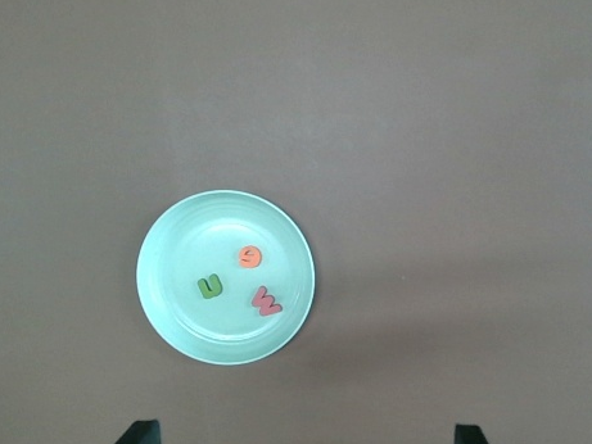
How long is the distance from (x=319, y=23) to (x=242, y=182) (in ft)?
0.645

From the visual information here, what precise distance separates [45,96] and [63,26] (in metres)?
0.080

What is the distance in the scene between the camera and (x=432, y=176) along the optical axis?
563 millimetres

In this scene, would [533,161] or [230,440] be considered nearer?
[533,161]

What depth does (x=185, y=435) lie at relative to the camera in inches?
23.73

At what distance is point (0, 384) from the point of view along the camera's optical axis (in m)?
0.617

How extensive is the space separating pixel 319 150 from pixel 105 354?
0.350 metres

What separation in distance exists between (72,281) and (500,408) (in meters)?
0.532

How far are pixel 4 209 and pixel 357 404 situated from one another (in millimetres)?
471

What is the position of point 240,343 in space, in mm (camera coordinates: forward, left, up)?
(577, 63, -141)

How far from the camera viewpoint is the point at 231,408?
596mm

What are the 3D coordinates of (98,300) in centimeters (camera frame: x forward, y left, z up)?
(60.2, 23.1, -9.4)

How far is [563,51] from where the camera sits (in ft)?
1.783

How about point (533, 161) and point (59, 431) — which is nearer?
point (533, 161)

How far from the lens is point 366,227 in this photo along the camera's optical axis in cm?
57.2

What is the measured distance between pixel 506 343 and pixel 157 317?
40.9 cm

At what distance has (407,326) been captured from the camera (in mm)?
574

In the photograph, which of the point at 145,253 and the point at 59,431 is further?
the point at 59,431

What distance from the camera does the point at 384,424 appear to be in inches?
22.92

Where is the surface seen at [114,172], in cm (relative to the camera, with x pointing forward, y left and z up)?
(59.2, 20.5, 5.5)

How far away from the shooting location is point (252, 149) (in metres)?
0.578
